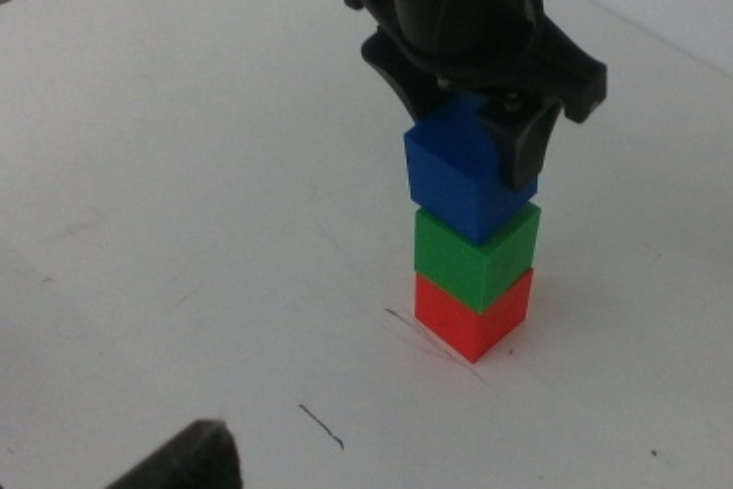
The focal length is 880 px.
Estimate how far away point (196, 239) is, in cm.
58.6
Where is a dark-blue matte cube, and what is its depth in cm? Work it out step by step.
Position in the image: (460, 192)
Edge pixels: (424, 118), (502, 226)
Size in the image = √((502 - 424)² + (226 - 118)²) = 133 px
True size ≈ 6.9 cm
Depth = focal length · true size / size in the image = 880 · 6.9 / 133 = 45.7 cm
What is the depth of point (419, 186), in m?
0.456
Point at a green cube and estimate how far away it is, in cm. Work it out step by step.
Position in the image: (474, 270)
Edge pixels: (415, 258), (532, 258)
Size in the image = 532 - 415 = 117 px
True size ≈ 6.7 cm
Depth = focal length · true size / size in the image = 880 · 6.7 / 117 = 50.4 cm
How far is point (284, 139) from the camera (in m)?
0.656
